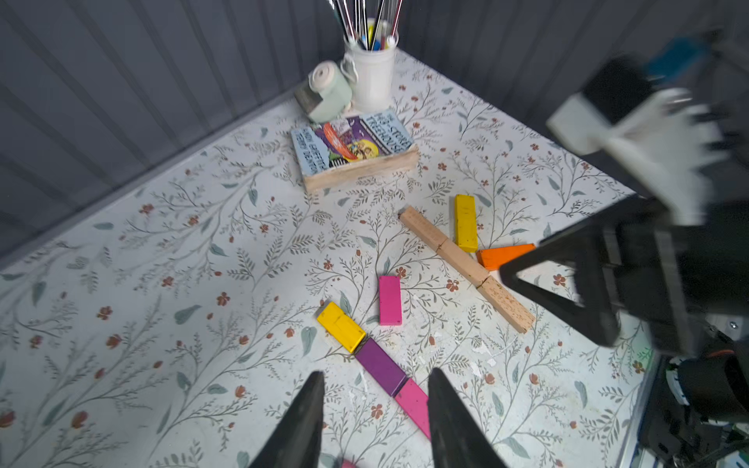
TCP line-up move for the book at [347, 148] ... 45 mm left, 7 mm up.
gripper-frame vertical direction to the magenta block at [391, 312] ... Down.
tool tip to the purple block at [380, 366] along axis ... 148 mm.
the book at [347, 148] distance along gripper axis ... 392 mm.
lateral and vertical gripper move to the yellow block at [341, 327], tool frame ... 40 mm left, 158 mm down.
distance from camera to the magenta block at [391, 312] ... 340 mm.
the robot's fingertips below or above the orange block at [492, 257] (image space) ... Below.
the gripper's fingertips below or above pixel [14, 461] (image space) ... Above.
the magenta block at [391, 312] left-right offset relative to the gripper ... 22 mm right.
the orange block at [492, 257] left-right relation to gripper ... Right.
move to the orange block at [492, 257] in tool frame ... 174 mm right, 116 mm down, 266 mm forward.
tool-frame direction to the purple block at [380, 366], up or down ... Down.
